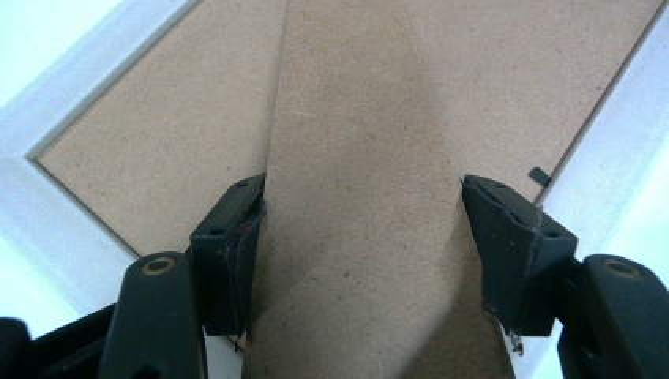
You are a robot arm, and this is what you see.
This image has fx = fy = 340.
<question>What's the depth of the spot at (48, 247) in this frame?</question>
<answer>15.0cm.</answer>
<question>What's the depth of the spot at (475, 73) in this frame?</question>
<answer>14.8cm.</answer>
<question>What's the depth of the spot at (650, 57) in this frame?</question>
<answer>14.5cm.</answer>
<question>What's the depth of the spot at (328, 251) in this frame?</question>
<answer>9.4cm.</answer>
